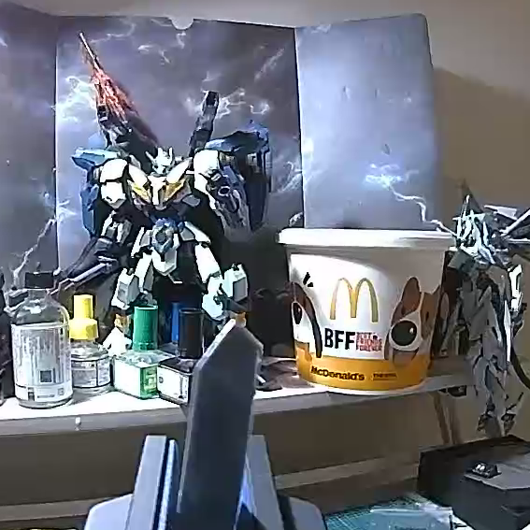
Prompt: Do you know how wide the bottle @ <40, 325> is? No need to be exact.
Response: 5 centimetres

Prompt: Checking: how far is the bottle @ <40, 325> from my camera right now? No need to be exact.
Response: 46 centimetres

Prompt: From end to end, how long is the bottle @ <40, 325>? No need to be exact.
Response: 11 centimetres

